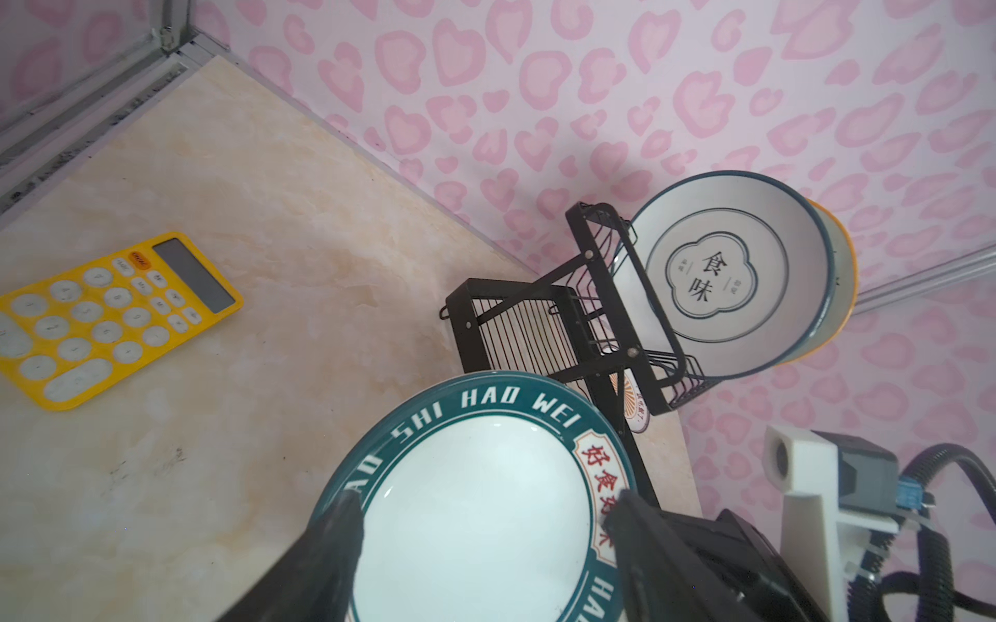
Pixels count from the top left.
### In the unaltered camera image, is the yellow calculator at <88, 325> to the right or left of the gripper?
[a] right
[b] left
[b] left

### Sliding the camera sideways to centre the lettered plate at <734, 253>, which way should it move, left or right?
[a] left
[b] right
[b] right

